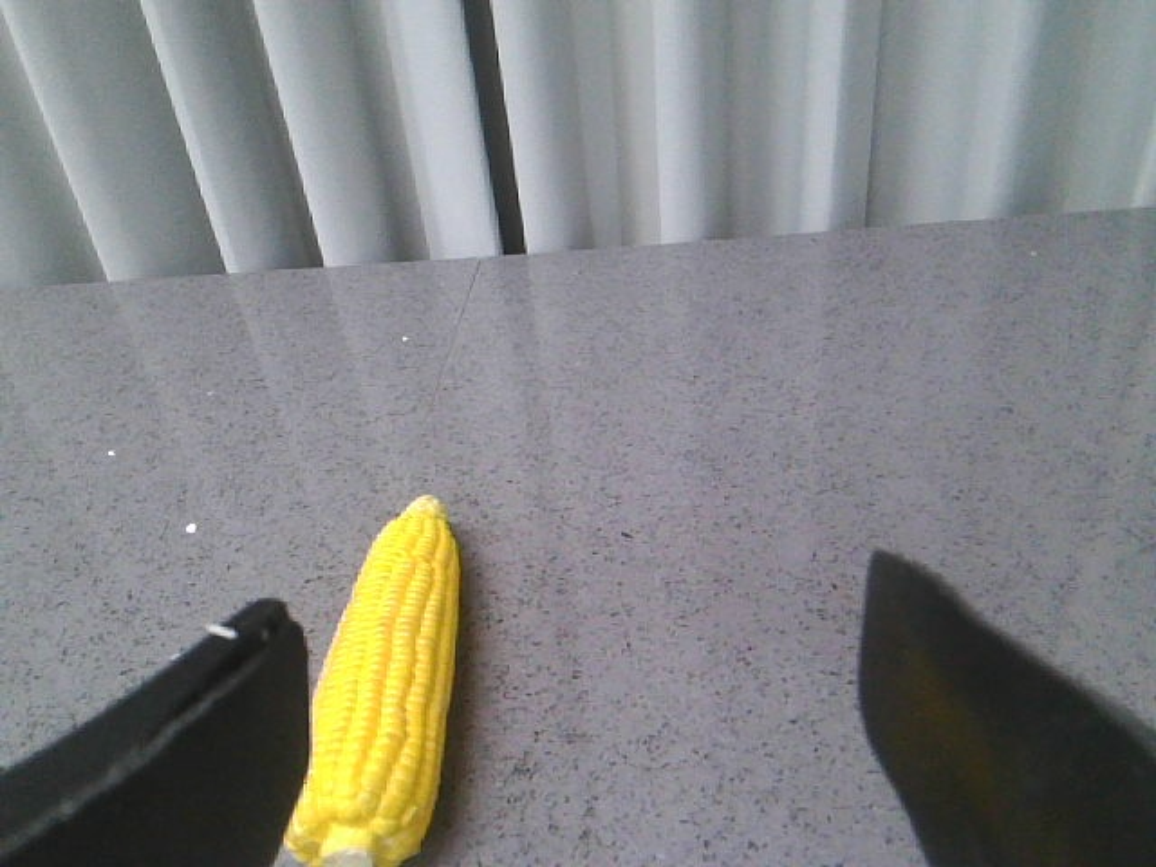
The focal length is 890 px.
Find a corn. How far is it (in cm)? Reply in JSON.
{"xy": [383, 694], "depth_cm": 31.2}
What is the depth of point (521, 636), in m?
0.391
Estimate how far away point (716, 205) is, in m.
0.739
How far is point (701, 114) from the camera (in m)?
0.694
